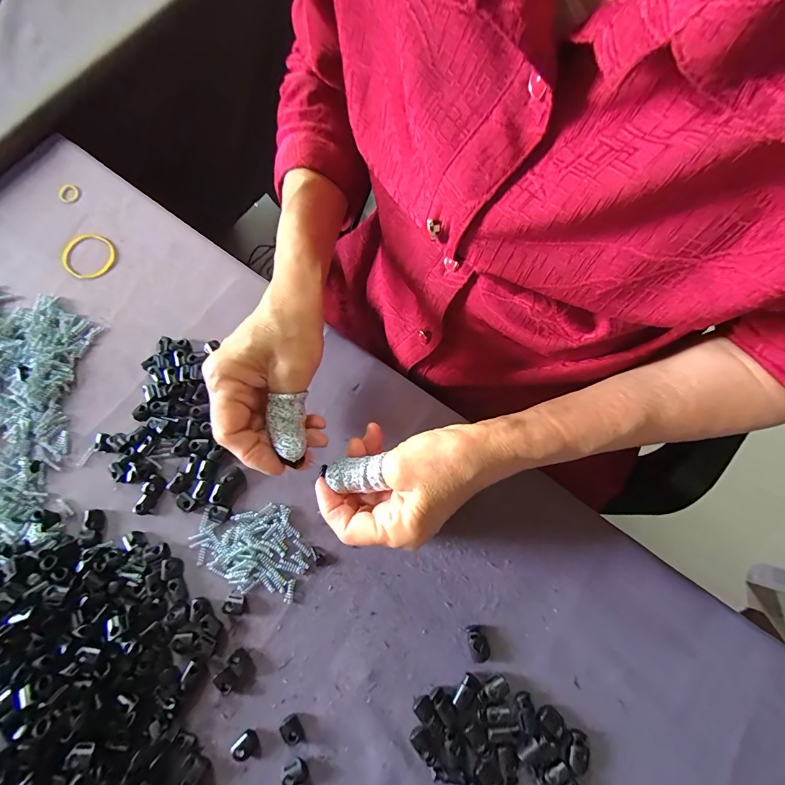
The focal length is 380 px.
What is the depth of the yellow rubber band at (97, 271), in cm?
34.5
